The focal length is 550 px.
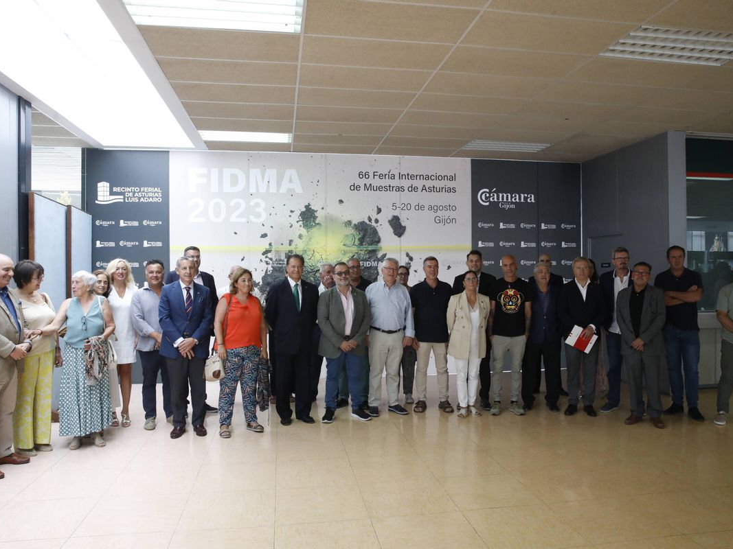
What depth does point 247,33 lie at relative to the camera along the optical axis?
13.5ft

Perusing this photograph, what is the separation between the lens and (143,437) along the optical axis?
5.10 meters

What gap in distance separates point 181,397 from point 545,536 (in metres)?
3.43

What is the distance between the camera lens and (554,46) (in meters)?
4.28

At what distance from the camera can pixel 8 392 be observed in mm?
4337

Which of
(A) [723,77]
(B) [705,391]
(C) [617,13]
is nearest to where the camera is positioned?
(C) [617,13]

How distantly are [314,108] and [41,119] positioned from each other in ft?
10.7

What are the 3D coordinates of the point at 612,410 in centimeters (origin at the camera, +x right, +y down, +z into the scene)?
(263, 146, 582)

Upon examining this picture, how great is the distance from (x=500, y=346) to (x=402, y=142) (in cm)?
328

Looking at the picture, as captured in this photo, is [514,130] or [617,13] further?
[514,130]

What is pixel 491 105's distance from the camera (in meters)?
5.85

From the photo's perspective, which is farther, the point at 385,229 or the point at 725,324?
the point at 385,229

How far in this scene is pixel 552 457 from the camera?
435cm

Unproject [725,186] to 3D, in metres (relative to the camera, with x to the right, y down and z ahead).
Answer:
(4.77, -1.17, 7.17)

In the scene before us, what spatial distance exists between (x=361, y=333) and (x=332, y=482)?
1893mm

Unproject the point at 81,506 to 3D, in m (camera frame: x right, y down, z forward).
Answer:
(-1.80, 1.47, 3.55)

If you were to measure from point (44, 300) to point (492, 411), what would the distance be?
4337 mm

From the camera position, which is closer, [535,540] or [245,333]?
[535,540]

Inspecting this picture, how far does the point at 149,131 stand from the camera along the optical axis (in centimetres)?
737

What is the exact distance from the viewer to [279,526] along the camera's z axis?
3217 mm

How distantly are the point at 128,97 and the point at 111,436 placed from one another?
3.71m

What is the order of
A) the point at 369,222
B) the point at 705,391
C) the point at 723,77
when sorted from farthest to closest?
the point at 369,222 > the point at 705,391 > the point at 723,77

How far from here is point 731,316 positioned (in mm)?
5355
